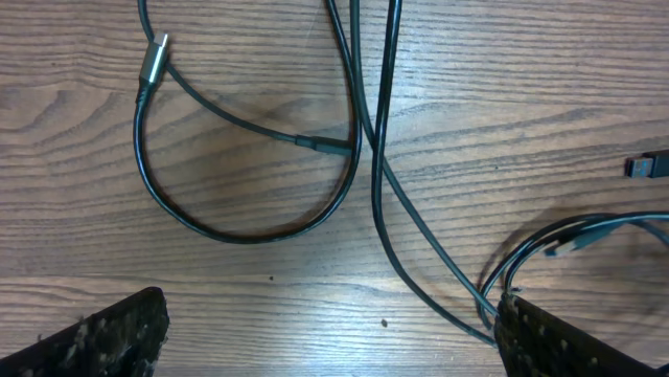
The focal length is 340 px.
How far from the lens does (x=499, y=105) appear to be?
0.215 metres

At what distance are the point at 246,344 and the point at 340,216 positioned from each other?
0.387ft

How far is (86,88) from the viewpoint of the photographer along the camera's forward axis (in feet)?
0.666

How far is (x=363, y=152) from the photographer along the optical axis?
0.715ft

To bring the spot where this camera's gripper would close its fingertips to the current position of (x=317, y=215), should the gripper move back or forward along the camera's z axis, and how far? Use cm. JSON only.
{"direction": "forward", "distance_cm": 13.1}

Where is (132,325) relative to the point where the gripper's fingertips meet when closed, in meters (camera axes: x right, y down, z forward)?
(-0.047, -0.002, -0.016)

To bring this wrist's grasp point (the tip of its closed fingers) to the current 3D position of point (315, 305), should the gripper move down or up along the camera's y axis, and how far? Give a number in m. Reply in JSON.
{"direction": "down", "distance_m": 0.049}

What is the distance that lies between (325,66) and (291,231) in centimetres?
10.7

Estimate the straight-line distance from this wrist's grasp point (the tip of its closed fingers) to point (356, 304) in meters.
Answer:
0.155

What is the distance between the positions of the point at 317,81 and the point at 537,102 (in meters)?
0.141

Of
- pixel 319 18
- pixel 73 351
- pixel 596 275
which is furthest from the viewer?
pixel 596 275

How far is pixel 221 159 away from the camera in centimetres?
21.5

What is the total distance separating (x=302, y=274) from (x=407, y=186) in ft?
0.306

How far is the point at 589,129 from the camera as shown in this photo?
22.1 cm

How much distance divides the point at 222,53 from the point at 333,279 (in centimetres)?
16.2

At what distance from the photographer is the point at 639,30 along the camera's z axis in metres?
0.208

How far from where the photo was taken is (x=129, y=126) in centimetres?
20.9

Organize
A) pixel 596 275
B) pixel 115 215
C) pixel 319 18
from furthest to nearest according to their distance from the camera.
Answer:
pixel 596 275 → pixel 115 215 → pixel 319 18

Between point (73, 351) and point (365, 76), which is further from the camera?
point (365, 76)

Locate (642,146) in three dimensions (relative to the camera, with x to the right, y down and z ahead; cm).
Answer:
(20.5, -2.9, 22.5)

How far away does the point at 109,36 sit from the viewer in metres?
0.197

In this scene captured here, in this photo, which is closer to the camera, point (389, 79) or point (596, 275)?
point (389, 79)

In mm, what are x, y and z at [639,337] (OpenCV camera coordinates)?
(233, 114, 258)

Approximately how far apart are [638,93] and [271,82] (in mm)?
235

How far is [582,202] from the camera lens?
9.13 inches

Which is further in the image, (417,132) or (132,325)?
(417,132)

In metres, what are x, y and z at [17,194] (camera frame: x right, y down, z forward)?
(-0.204, 0.003, 0.215)
